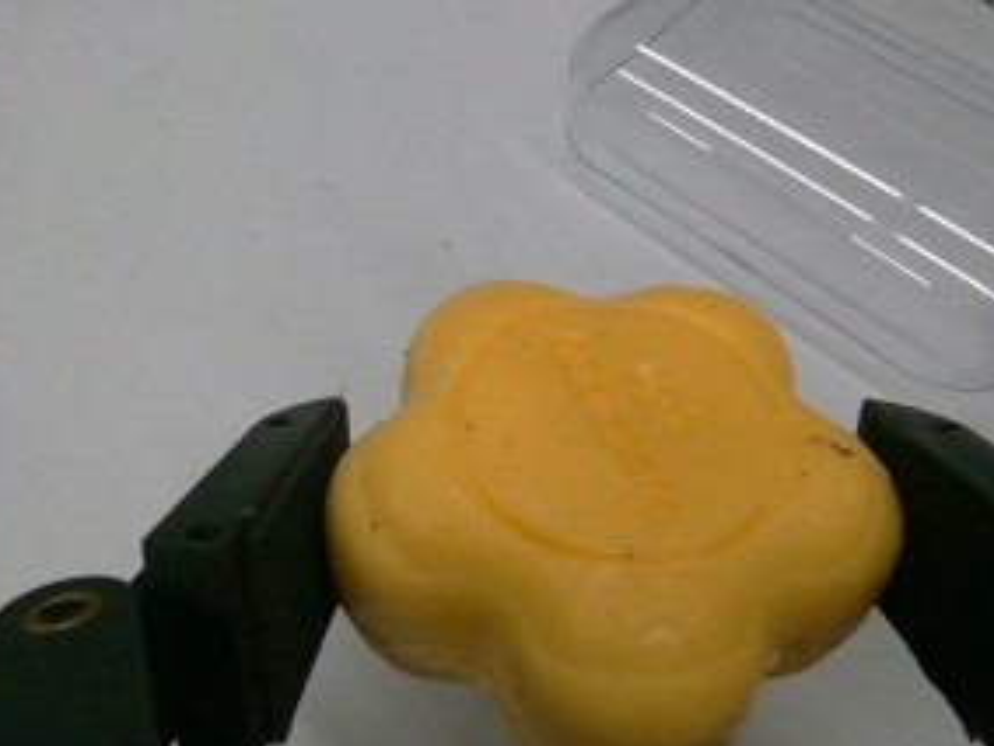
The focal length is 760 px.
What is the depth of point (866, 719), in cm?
13.3
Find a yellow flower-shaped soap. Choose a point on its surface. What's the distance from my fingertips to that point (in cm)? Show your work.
Where the fingertips would meet: pixel (594, 464), depth: about 11.2 cm
Yellow flower-shaped soap: pixel (614, 530), depth: about 6.9 cm
Ahead = object depth - fingertip depth = 6.9 - 11.2 = -4.3 cm
Right of the fingertips: about -0.2 cm
Down from the fingertips: about 0.3 cm
Distance = sqrt(ahead^2 + right^2 + down^2) = sqrt((-4.3)^2 + (-0.2)^2 + 0.3^2) = 4.3 cm
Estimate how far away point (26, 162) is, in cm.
19.7
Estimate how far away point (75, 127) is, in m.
0.203
